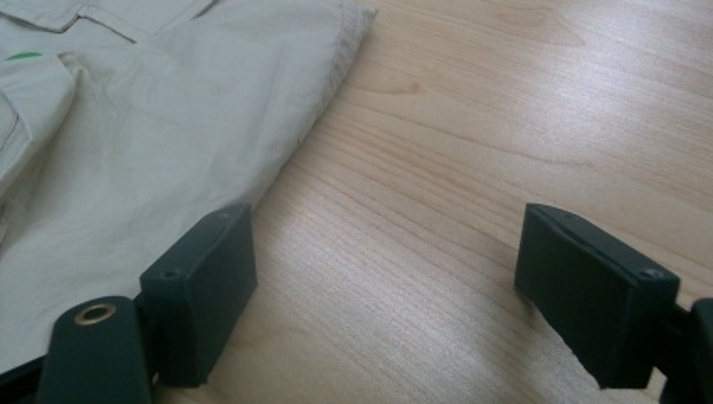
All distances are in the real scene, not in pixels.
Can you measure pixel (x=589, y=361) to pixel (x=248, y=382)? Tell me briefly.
Around 3.0 in, point to point.
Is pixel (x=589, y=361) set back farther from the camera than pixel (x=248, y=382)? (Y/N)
N
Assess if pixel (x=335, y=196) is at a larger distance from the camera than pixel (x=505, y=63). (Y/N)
N
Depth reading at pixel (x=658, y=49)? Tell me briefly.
Roughly 6.0 in.
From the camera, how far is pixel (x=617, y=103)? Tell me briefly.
Close to 5.4 in.
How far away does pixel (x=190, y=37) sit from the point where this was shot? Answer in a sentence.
Its depth is about 5.0 in.
